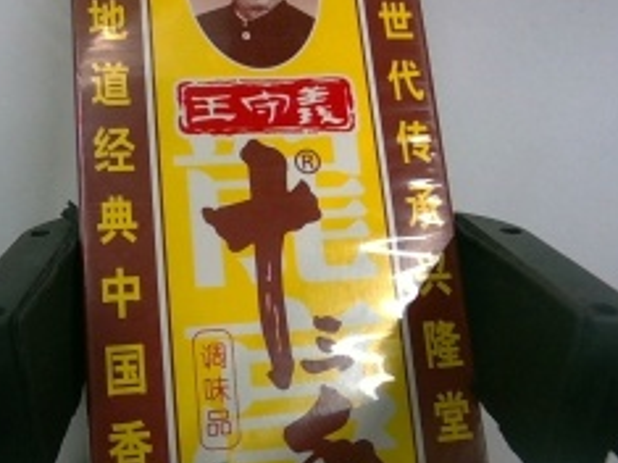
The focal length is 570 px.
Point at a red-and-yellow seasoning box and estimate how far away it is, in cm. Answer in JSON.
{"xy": [287, 430], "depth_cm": 7.4}
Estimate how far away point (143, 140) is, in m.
0.080
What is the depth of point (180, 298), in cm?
7.5
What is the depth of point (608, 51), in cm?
13.1
